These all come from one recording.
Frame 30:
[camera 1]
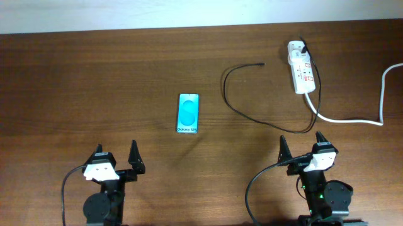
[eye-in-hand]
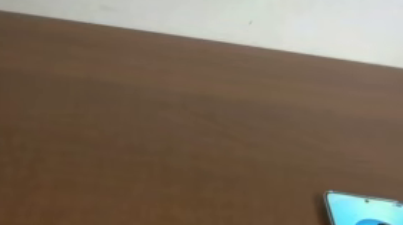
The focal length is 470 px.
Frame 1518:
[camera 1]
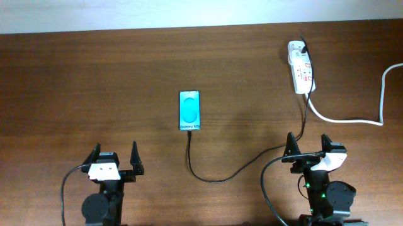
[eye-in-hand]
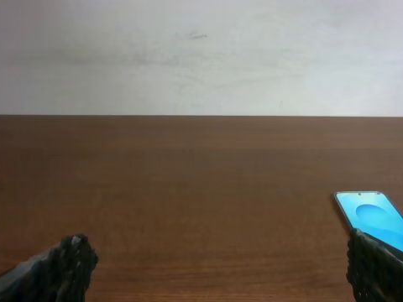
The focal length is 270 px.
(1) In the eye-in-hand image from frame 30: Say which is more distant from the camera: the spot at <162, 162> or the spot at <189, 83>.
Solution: the spot at <189, 83>
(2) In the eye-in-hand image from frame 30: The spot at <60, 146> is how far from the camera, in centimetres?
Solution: 38.0 cm
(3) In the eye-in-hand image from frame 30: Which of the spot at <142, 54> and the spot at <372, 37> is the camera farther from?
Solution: the spot at <372, 37>
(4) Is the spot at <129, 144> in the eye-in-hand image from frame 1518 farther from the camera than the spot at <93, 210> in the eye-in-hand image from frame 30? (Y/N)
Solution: Y
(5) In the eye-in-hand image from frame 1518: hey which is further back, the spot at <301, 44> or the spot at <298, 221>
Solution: the spot at <301, 44>
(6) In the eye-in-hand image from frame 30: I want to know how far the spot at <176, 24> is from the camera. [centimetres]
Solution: 60.8 cm
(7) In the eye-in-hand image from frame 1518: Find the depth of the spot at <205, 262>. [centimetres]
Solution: 28.7 cm
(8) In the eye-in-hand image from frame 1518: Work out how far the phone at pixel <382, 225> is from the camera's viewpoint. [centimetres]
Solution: 30.6 cm
